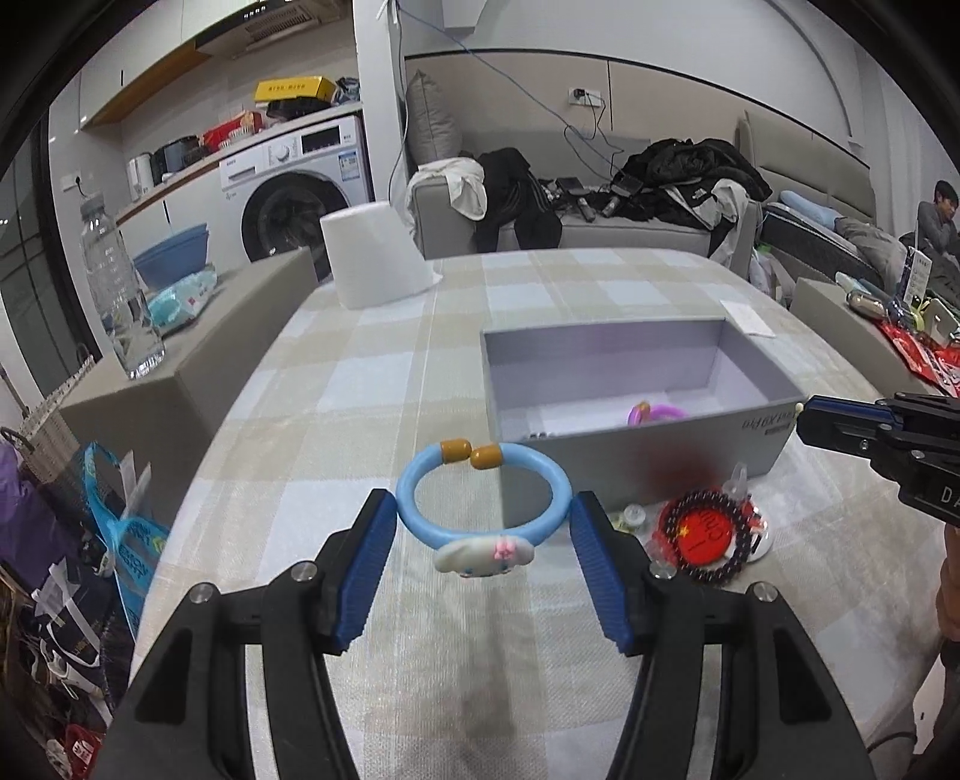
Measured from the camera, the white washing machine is 1.028 m away.
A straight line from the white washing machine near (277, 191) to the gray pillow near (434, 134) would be 0.622 m long.
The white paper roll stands 0.112 m high.
